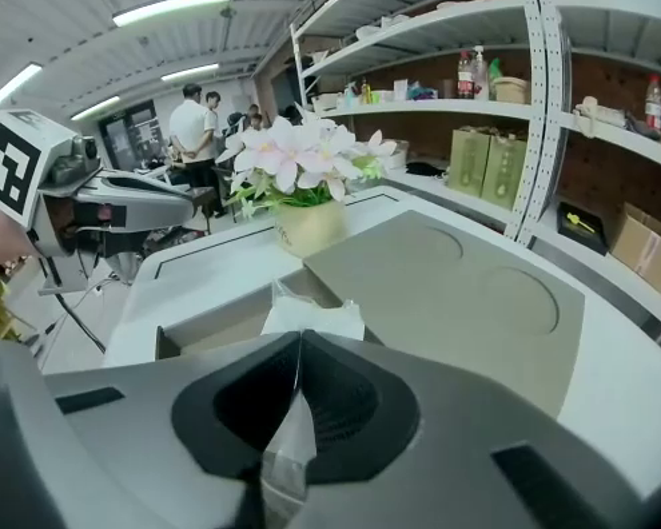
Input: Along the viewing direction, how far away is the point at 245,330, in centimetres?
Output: About 19.4 centimetres.
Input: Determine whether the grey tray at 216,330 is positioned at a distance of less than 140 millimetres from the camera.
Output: No.
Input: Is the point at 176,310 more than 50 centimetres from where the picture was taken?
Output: No.
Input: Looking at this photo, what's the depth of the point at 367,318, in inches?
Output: About 5.9 inches.
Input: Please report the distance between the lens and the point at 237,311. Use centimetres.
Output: About 19.3 centimetres.
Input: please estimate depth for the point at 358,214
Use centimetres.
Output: About 38.9 centimetres.
